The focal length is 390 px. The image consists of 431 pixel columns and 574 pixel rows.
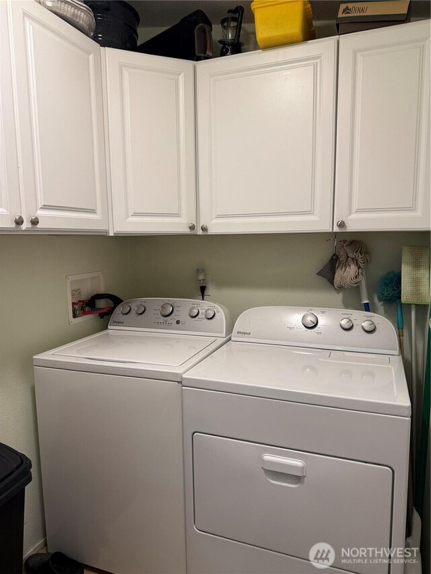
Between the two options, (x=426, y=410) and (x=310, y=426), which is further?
(x=426, y=410)

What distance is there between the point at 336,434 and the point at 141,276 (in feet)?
4.73

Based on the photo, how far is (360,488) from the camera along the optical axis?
1.14 metres

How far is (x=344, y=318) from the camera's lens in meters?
1.62

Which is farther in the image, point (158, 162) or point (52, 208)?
point (158, 162)

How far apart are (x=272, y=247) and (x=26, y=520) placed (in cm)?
159

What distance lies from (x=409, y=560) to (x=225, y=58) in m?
1.92

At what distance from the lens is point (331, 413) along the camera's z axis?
1155 mm

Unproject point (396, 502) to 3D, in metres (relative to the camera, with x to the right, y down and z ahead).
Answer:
(0.51, 0.61, 1.11)

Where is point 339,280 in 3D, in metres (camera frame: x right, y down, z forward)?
(0.56, -0.03, 1.77)

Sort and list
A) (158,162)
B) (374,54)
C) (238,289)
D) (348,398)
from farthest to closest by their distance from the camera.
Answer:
1. (238,289)
2. (158,162)
3. (374,54)
4. (348,398)

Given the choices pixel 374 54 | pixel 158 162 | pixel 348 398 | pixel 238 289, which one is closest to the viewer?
pixel 348 398

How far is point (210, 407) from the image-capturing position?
1.30m

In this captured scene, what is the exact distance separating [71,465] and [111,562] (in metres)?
0.41

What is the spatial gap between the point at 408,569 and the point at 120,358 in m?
1.18

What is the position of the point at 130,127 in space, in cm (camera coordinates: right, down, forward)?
(-34, -63, 156)

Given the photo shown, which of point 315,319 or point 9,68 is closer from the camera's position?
point 9,68

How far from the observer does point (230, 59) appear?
157 cm

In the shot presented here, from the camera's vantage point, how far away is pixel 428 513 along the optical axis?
1.44 metres

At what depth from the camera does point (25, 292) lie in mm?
1583

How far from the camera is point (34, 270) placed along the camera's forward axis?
1.62 meters

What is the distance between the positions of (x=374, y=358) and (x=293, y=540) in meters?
0.68

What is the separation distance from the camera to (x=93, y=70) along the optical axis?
147cm
